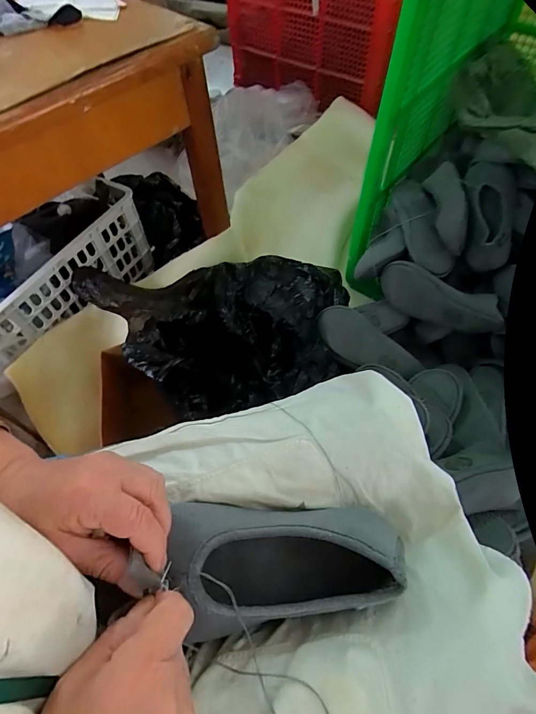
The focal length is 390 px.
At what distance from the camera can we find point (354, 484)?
34.7 cm

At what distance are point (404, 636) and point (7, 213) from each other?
606 millimetres

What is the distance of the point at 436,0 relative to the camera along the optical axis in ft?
1.880

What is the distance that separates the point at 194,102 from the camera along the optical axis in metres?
0.603

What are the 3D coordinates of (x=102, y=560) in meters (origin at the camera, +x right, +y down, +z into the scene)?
(-0.109, 0.133, 0.253)

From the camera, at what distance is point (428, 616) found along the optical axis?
282 mm

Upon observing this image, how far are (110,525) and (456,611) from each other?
251mm

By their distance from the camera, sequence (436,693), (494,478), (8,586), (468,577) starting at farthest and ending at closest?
(494,478) → (468,577) → (436,693) → (8,586)

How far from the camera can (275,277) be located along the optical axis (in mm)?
823

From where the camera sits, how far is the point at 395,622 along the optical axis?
28.5 centimetres

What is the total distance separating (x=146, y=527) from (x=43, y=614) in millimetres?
66

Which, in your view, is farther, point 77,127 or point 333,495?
point 77,127

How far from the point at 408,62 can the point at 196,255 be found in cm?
48.9

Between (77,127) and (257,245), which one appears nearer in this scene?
(77,127)

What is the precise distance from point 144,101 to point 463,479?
646mm

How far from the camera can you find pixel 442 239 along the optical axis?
75.0 cm

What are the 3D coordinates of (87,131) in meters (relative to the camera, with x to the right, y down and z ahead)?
(-0.233, -0.292, 0.498)

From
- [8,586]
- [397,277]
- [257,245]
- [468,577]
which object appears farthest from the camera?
[257,245]

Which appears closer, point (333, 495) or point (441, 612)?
point (441, 612)

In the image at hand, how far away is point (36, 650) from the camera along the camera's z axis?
0.206m

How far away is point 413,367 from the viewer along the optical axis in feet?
2.498

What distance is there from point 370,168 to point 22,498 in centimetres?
75.5

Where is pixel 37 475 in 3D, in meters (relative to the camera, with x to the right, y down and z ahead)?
(-0.158, 0.081, 0.263)
